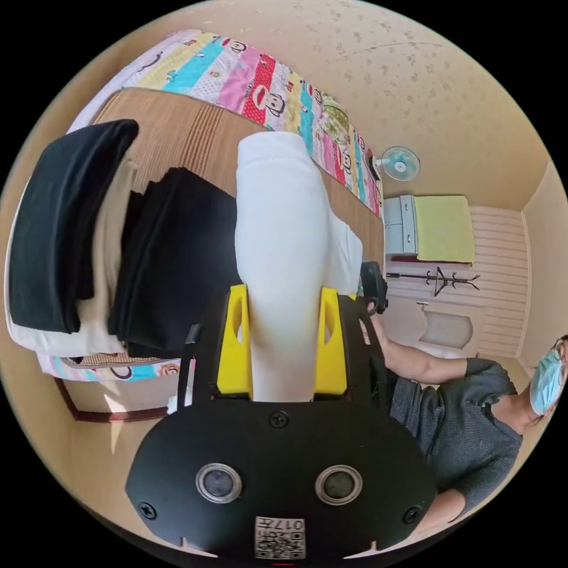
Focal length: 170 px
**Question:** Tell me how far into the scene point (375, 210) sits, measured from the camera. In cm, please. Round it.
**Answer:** 123 cm.

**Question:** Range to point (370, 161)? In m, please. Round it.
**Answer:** 1.18 m, roughly.

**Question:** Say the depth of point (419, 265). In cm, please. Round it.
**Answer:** That's 208 cm.

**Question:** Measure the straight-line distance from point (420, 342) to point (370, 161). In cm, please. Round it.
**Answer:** Around 273 cm, point to point.

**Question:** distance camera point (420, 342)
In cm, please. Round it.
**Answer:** Around 215 cm.

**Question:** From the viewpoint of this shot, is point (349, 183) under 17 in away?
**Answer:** nope

